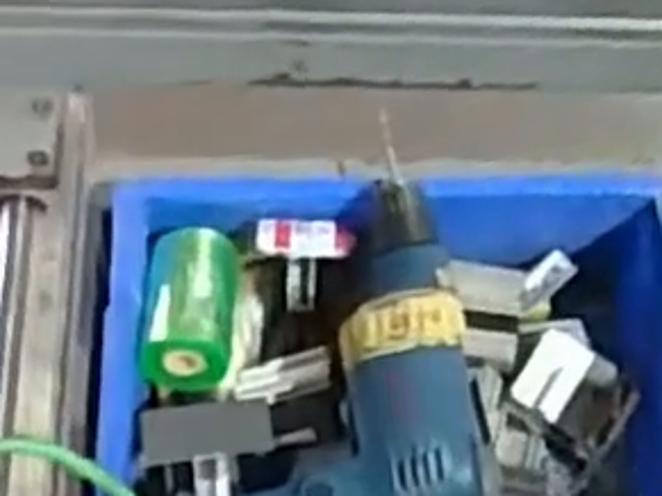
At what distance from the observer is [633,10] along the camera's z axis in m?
0.663

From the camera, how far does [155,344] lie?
2.571ft

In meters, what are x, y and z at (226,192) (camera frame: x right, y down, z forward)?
(-0.064, -0.034, 0.850)

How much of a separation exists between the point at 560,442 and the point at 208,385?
21.5 cm

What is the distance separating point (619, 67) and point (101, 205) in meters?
0.344

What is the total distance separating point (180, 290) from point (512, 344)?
0.660 feet

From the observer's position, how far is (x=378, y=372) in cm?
75.5

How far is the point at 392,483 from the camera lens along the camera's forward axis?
73.0 centimetres

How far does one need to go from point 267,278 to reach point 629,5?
0.308 meters

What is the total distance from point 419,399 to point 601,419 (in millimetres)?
140

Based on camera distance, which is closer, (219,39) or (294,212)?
(219,39)

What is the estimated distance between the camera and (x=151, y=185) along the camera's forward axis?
0.849m

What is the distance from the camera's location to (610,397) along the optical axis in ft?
2.691

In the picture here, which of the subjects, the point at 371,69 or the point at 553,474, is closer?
the point at 371,69

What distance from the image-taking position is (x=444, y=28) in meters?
0.677

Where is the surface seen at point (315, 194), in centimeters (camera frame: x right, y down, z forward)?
(-0.9, -3.2, 84.6)

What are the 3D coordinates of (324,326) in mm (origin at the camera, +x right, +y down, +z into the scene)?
(-4, 48, 842)

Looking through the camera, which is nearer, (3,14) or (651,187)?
(3,14)

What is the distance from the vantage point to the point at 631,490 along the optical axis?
81.3 centimetres

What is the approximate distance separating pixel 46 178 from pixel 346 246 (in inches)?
8.60

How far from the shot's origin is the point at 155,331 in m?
0.784
